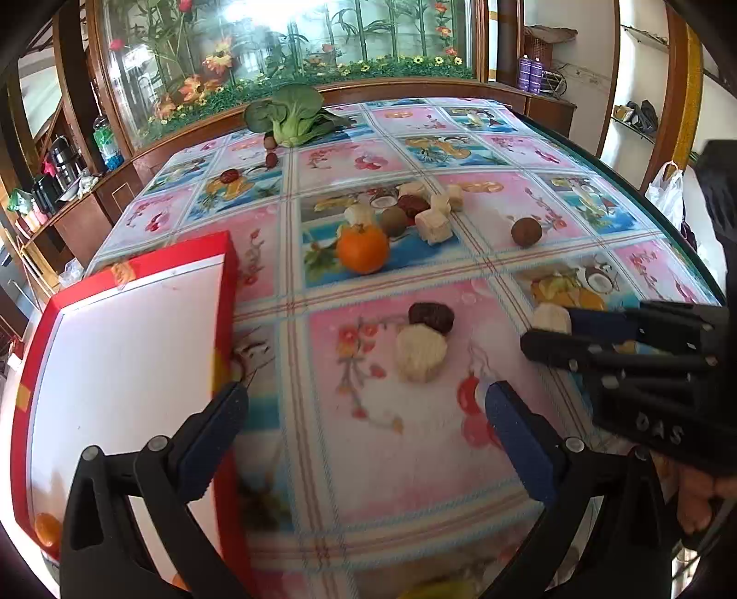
1. Tell me the distance from the viewpoint to the surface at x=539, y=511. (Unit: cm)
9.0
2. Tell me the distance from the viewpoint to the surface at x=478, y=138. (Unit: cm)
37.3
3. Tell me the distance from the viewpoint to the surface at x=425, y=165. (Unit: cm)
30.0
4. Tell me the distance from the viewpoint to the surface at x=494, y=205. (Unit: cm)
24.3
5. Tell me the distance from the viewpoint to the surface at x=399, y=239. (Unit: cm)
21.9
6. Tell me the distance from the viewpoint to the surface at x=599, y=383. (Unit: cm)
7.9
7. how far away is the surface at x=576, y=172 from the camera in this shot
(Unit: cm)
30.5
